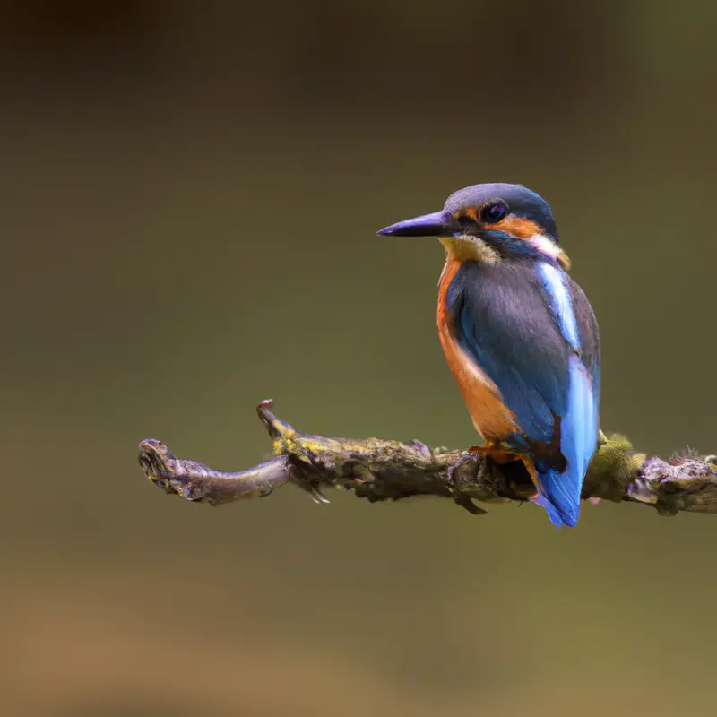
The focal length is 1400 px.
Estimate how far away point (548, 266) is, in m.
0.511
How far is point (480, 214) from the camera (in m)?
0.503
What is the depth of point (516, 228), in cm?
50.6
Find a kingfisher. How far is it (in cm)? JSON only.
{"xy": [518, 337], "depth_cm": 49.4}
